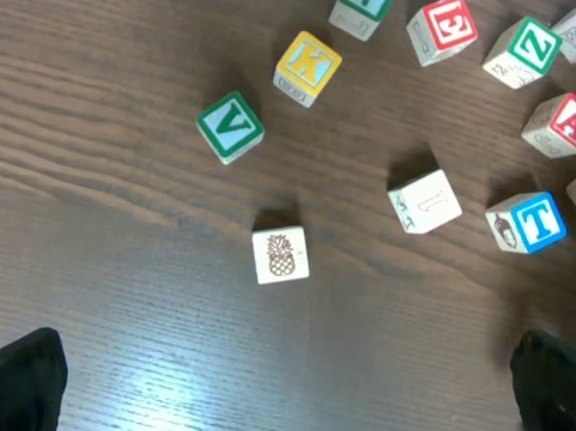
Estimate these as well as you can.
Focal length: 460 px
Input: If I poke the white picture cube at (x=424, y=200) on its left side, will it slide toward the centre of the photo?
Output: no
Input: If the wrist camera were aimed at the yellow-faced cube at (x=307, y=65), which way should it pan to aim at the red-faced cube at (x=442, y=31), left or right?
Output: right
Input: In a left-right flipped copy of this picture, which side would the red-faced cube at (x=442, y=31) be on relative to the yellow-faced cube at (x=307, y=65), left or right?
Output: left
